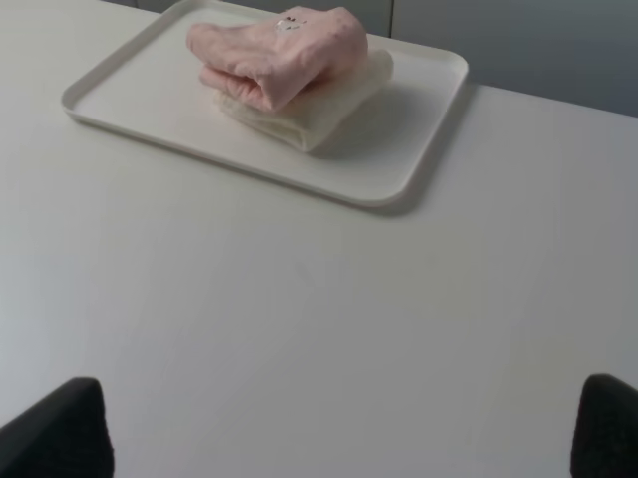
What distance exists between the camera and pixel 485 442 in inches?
15.31

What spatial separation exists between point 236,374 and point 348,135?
0.894 feet

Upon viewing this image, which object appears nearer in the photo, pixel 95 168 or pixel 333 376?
pixel 333 376

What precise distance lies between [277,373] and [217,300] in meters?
0.078

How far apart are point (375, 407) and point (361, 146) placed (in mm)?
267

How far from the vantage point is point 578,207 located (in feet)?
1.724

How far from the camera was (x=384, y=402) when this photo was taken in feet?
1.329

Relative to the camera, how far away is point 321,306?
0.455 meters

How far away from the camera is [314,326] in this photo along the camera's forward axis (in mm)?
444

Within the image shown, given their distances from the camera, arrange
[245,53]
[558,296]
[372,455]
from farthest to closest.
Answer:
1. [245,53]
2. [558,296]
3. [372,455]

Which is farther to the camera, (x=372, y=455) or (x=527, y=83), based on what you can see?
(x=527, y=83)

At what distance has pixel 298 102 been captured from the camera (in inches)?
22.17

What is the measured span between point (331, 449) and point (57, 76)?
0.486 m

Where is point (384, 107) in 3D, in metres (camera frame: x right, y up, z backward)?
(0.064, 0.137, -0.619)

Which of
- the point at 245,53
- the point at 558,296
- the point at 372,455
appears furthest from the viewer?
the point at 245,53

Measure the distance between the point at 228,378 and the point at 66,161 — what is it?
0.903ft

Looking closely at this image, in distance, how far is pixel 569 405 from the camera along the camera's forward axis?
40.6 cm

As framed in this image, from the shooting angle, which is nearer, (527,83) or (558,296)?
(558,296)

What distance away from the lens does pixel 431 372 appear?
1.377 ft

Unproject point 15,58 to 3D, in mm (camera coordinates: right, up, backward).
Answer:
(-329, 197, -659)

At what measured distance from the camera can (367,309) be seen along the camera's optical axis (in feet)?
1.489

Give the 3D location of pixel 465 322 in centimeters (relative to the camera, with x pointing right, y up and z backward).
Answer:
(10.5, -6.0, -44.7)

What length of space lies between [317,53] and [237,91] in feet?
0.267
